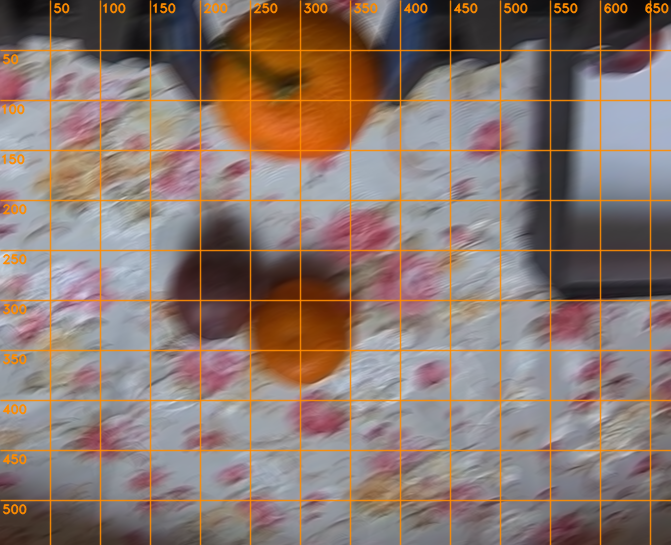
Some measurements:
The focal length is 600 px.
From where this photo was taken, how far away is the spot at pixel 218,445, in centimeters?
27.4cm
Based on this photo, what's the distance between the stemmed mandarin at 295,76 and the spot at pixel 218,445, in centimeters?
20.0cm
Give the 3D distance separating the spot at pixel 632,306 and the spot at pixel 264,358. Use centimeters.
16.9cm
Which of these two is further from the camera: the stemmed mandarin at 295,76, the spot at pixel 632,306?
the spot at pixel 632,306
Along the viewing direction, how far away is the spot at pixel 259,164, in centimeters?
22.4cm
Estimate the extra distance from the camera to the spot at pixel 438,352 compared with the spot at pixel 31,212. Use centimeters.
3.5cm
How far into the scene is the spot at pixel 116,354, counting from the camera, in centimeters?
25.2cm
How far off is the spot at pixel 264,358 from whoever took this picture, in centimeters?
22.5cm
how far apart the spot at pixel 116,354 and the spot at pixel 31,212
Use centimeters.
7.2cm
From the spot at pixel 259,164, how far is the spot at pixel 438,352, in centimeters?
11.2cm
